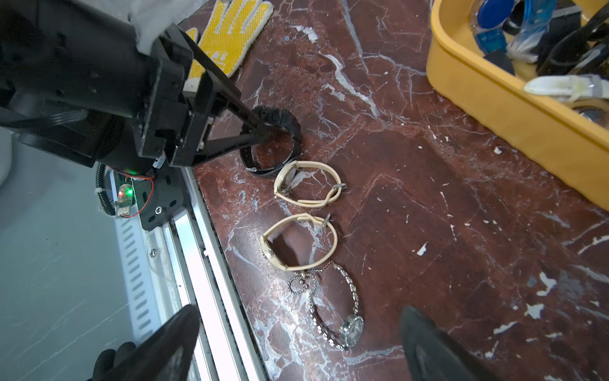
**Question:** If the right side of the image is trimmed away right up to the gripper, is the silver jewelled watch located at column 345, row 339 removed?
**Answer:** Yes.

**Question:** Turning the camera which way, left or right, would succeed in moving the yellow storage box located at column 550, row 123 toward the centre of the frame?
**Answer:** Right.

